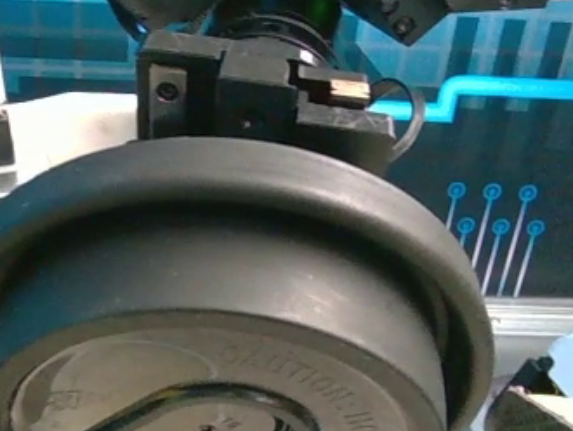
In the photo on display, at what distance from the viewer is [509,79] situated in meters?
0.652

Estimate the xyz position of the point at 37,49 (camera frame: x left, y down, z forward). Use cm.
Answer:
(22.2, -14.9, 57.5)

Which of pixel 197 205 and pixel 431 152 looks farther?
pixel 431 152

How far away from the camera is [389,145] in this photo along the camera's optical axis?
0.163 metres

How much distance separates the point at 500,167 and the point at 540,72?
0.098 m

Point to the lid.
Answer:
(214, 374)

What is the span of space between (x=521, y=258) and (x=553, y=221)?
49 mm

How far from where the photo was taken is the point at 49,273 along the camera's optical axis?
10.0cm

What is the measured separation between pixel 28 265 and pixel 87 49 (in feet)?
1.698

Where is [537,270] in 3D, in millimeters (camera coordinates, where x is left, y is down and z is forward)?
(-262, 57, 762)

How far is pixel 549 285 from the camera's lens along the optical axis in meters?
0.775

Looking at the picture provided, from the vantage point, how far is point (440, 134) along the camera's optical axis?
0.666m

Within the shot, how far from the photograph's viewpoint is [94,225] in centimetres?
10.3

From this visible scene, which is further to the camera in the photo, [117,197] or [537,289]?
[537,289]

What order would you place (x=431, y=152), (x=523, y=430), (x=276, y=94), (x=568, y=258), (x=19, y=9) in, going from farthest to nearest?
(x=568, y=258), (x=431, y=152), (x=19, y=9), (x=276, y=94), (x=523, y=430)

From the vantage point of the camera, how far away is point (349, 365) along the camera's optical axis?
10.5 centimetres

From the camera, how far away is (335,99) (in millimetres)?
168

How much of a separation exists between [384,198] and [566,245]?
69.6cm
